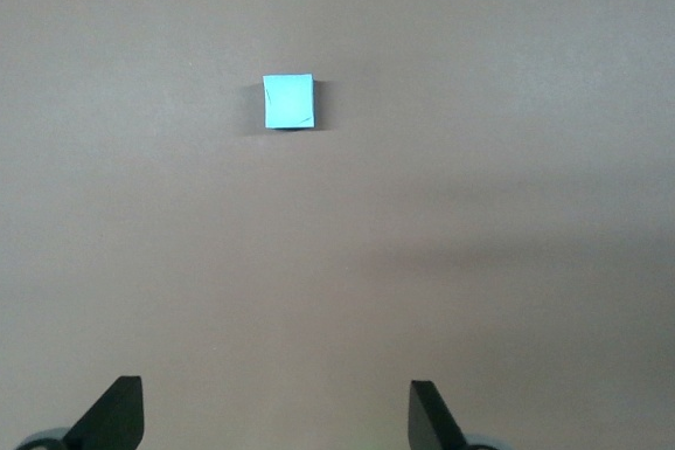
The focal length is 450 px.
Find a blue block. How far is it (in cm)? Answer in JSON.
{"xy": [290, 92], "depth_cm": 54.4}
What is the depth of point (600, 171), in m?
0.61
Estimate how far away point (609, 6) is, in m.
0.56
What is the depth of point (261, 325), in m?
0.67
